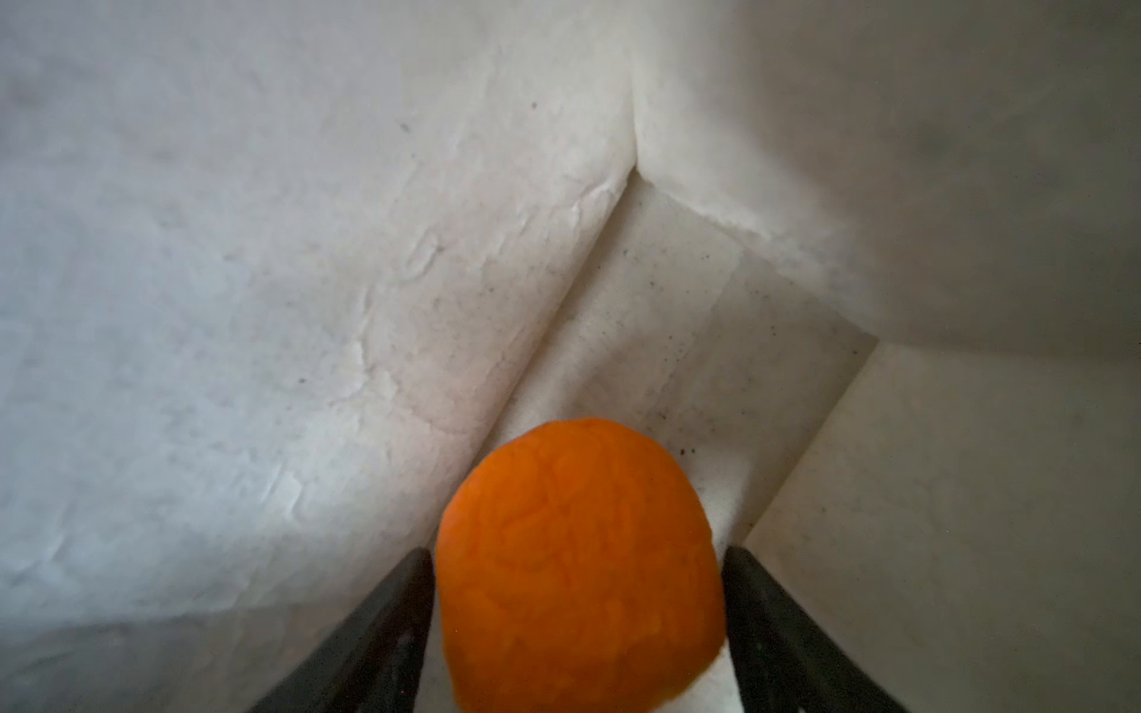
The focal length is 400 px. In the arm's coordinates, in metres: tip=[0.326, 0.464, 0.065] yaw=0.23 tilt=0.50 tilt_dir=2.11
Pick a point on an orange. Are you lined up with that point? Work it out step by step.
Orange: at (580, 580)
Going straight down, the gripper lands at: (572, 571)
Offset right in the image ≈ 0.005 m
Offset up in the image ≈ 0.011 m (as if seen from straight overhead; perspective puts the point's pixel below the landing spot)
Image right, in the arm's axes = (cos(yaw), sin(yaw)) = (cos(0.23), sin(0.23)) = (0.974, 0.228)
Image up, in the arm's axes = (-sin(yaw), cos(yaw)) = (-0.228, 0.974)
Move = offset right · image right + offset up · image up = 0.005 · (0.974, 0.228) + 0.011 · (-0.228, 0.974) = (0.002, 0.012) m
New position = tip + move = (0.326, 0.464) + (0.002, 0.012) = (0.328, 0.476) m
Distance to move = √(0.002² + 0.012²) = 0.012 m
Lined up (within 0.02 m)? 0.012 < 0.02, so yes
